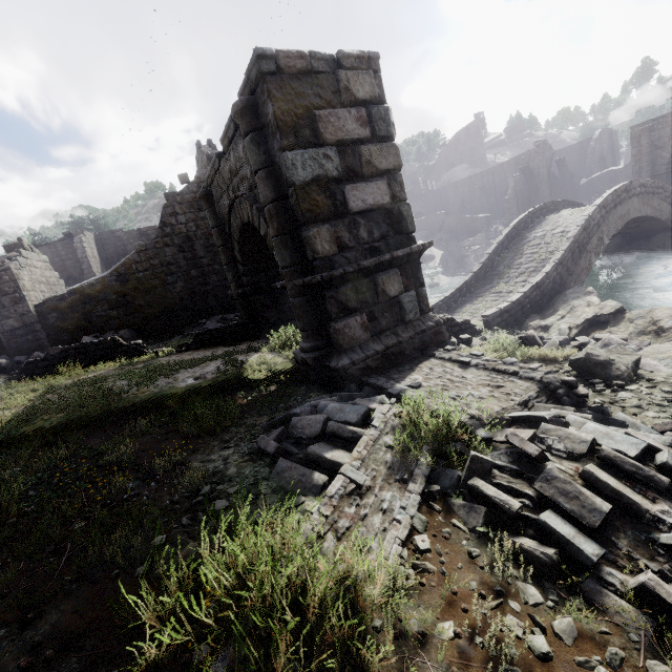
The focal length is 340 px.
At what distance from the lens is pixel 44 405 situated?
6457 mm

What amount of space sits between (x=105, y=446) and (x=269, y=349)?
4.82 m

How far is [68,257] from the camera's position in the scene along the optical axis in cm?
2969

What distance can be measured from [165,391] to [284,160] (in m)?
5.10

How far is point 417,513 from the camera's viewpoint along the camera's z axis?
11.3ft

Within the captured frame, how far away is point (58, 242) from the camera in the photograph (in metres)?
29.8

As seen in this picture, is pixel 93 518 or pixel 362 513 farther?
pixel 93 518

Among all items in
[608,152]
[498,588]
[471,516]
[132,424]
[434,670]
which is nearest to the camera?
[434,670]

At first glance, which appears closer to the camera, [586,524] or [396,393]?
[586,524]

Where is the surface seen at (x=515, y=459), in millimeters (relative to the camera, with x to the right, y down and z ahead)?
(1977, 1363, 3711)

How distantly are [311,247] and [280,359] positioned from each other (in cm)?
336

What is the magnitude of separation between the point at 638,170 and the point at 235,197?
3166cm

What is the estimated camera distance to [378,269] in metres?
6.96

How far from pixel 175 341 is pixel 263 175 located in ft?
28.6

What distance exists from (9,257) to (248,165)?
14.4 metres

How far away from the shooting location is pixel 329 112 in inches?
241

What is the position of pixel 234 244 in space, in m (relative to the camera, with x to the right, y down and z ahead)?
(-3.25, -2.95, 10.79)

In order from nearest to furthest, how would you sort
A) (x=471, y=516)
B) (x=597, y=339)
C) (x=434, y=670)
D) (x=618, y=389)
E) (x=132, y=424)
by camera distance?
1. (x=434, y=670)
2. (x=471, y=516)
3. (x=618, y=389)
4. (x=132, y=424)
5. (x=597, y=339)

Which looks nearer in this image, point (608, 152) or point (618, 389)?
point (618, 389)

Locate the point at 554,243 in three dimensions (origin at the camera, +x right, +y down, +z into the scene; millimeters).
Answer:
(9814, -4166, 15062)

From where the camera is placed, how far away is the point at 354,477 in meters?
3.62

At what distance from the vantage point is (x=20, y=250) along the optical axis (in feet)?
49.8

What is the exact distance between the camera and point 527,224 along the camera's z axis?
58.5 feet
